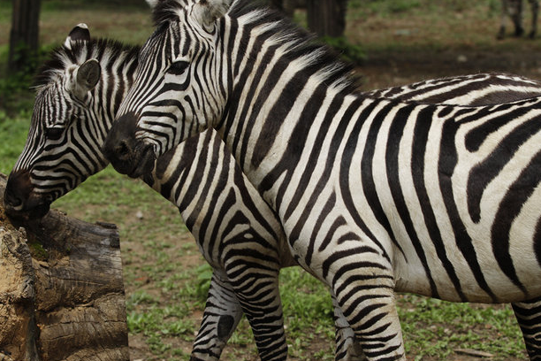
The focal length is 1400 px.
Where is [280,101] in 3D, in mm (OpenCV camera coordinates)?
(55, -427, 7553)

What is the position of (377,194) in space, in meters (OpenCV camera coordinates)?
(0.53, 0.07, 6.93)

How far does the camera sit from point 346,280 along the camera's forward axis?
689 cm

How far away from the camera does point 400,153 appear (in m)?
7.02

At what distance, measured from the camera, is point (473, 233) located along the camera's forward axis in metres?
6.69

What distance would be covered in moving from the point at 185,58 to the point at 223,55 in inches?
13.9

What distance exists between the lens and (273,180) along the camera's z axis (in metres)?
7.44

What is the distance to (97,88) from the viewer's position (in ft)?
29.3

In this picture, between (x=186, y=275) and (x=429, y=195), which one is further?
(x=186, y=275)

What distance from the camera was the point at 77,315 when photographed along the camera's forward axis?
7.91m

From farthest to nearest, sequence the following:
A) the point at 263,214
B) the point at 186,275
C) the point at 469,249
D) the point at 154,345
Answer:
the point at 186,275 > the point at 154,345 > the point at 263,214 > the point at 469,249

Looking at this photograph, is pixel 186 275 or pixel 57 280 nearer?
pixel 57 280

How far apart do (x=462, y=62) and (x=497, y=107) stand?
1947 centimetres

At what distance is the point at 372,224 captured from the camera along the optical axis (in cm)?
690

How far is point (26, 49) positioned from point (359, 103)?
18.6 meters

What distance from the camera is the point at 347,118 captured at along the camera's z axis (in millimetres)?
7422

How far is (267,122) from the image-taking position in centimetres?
755

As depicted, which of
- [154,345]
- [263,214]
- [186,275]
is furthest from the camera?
[186,275]

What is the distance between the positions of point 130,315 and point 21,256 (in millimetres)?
5612

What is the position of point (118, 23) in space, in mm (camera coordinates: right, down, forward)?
(-3996, -4112, 36729)

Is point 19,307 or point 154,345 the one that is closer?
point 19,307

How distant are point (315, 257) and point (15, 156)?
13.0 metres

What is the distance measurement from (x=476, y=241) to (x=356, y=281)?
0.62 m
